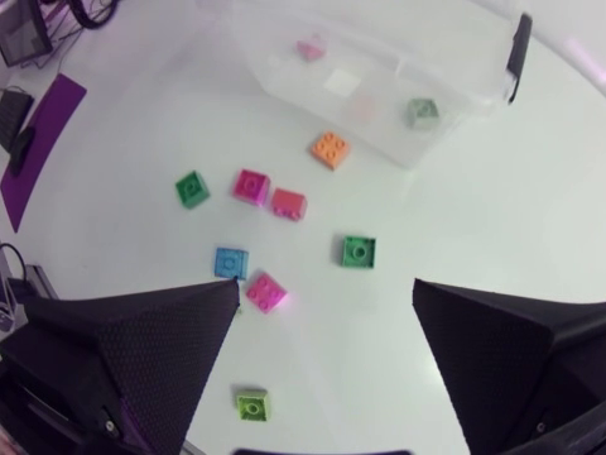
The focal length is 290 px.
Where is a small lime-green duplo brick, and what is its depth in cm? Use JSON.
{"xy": [253, 398], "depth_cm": 25.7}
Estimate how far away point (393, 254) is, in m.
0.303
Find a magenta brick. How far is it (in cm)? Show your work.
Position in the image: (267, 292)
Opposite edges: (255, 281), (277, 304)
Apparent span = √((277 - 255)² + (304 - 281)²) = 32 px
Physical span ≈ 3.2 cm
Distance = focal length × physical span / apparent span = 290 × 3.2 / 32 = 29.0 cm
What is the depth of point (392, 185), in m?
0.321
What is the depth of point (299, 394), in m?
0.269
